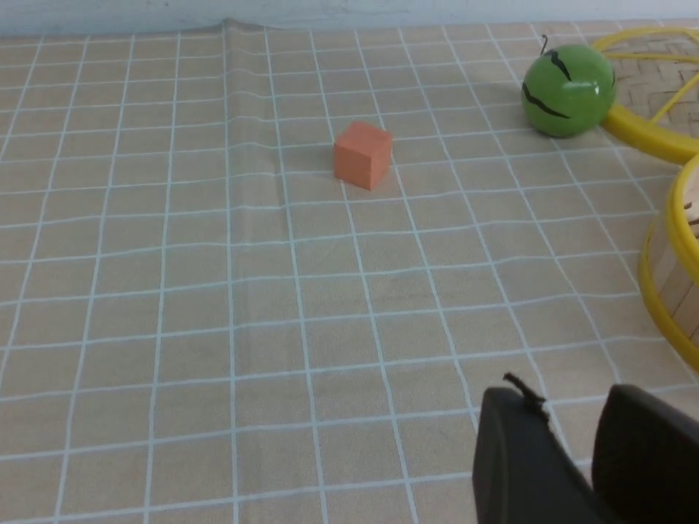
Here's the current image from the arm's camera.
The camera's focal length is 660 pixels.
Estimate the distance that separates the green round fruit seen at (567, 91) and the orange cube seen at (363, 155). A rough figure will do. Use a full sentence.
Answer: The estimated distance from the orange cube seen at (363, 155) to the green round fruit seen at (567, 91) is 18 centimeters.
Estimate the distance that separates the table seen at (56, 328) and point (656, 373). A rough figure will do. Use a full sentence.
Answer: The estimated distance from point (656, 373) to the table seen at (56, 328) is 39 centimeters.
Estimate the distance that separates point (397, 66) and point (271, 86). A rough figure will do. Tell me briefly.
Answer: The estimated distance from point (271, 86) to point (397, 66) is 13 centimeters.
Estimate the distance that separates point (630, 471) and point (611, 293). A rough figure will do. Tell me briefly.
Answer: The estimated distance from point (611, 293) to point (630, 471) is 39 centimeters.
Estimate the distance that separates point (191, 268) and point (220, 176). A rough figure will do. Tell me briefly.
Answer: The estimated distance from point (220, 176) to point (191, 268) is 11 centimeters.
